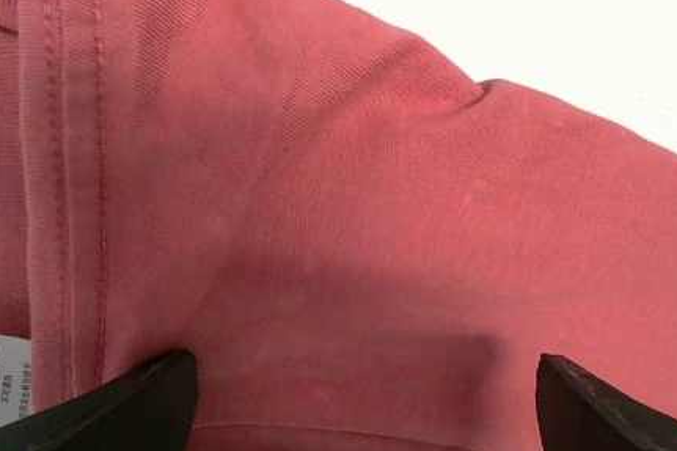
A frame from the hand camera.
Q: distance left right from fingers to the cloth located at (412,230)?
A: Right 1.2 centimetres.
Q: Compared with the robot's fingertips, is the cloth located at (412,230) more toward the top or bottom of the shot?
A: Top.
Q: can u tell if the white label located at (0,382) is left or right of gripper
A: Left.
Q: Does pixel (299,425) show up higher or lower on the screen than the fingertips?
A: Lower.
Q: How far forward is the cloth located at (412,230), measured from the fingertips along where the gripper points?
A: 2.9 centimetres.
